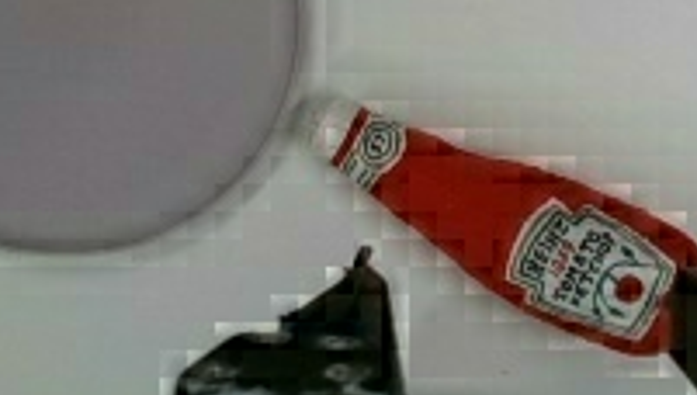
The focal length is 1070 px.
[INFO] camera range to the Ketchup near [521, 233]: 0.535 m
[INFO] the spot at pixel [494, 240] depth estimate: 0.539 m
